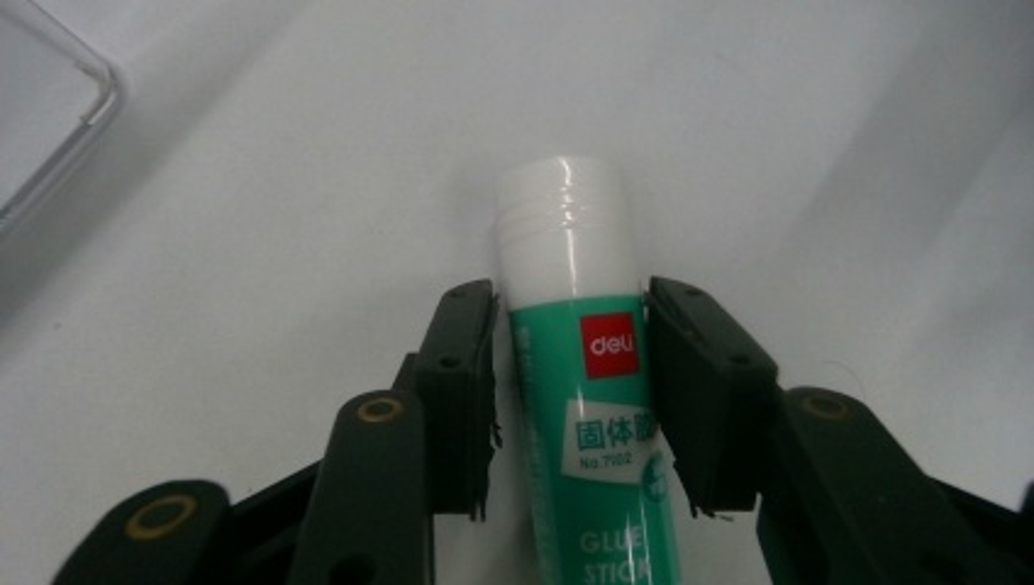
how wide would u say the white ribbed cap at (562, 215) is I'd put it at 2.1 centimeters.
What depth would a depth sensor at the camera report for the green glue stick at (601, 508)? 7.7 centimeters, roughly.
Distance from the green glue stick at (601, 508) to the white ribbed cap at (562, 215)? Estimated: 4.5 centimeters.
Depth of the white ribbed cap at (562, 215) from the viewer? About 8.6 centimeters.
